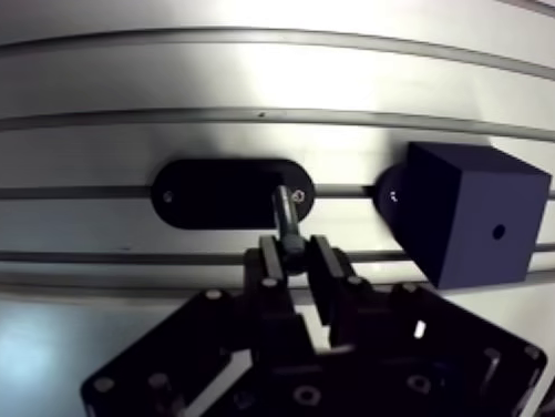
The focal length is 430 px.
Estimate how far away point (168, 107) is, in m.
0.26
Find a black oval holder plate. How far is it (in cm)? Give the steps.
Location: (212, 193)
Edges: (151, 194), (315, 194)
Size in pixels = 315 - 151 = 164 px
Physical size ≈ 10.4 cm
Distance = focal length × physical size / size in pixels = 430 × 10.4 / 164 = 27.3 cm
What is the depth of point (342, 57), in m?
0.24
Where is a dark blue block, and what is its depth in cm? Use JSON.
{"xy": [475, 193], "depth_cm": 20.4}
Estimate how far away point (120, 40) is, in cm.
24.4
